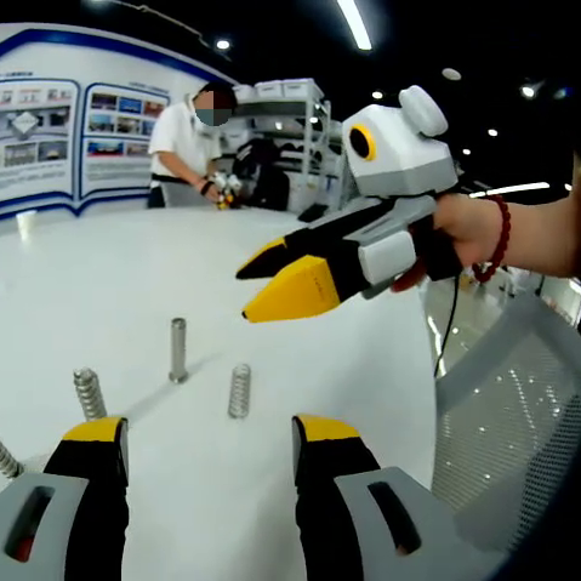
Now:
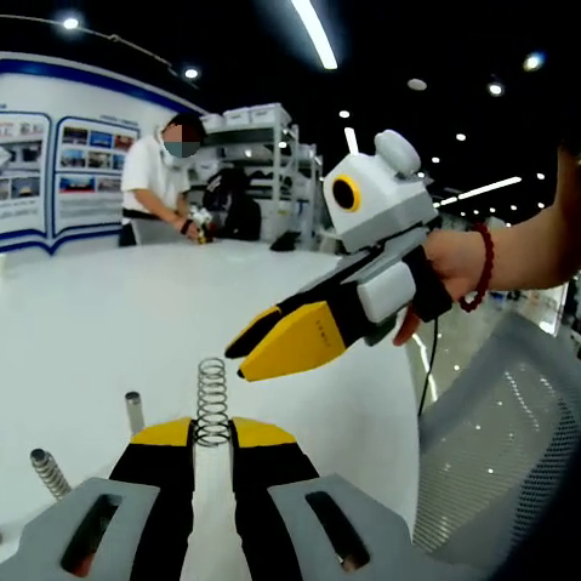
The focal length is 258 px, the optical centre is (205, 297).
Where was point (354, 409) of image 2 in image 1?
[377, 365]
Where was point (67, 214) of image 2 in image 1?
[94, 177]
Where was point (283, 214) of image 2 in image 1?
[311, 187]
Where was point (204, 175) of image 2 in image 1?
[234, 144]
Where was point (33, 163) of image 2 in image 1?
[60, 127]
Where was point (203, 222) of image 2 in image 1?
[230, 187]
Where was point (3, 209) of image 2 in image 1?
[29, 172]
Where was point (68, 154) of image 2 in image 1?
[97, 119]
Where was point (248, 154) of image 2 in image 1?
[278, 127]
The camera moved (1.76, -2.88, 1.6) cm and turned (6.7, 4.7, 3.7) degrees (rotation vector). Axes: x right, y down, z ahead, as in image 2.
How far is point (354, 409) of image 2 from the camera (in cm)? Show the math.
In image 1: (377, 365)
Lens distortion: too large to triangulate
Estimated depth: about 22.8 cm
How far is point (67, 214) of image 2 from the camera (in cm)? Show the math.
In image 1: (94, 177)
Lens distortion: too large to triangulate
Estimated depth: about 198.4 cm
